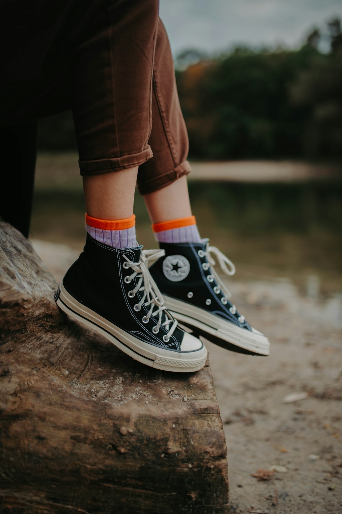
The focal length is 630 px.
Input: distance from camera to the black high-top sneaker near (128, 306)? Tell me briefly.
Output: Its depth is about 103.9 cm.
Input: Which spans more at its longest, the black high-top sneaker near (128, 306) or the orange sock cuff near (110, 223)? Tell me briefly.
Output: The black high-top sneaker, by longest dimension.
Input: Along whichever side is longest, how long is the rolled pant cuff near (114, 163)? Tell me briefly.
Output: I'd guess 11.4 cm.
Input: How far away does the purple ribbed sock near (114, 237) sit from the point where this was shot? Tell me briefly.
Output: I'd say 102.6 cm.
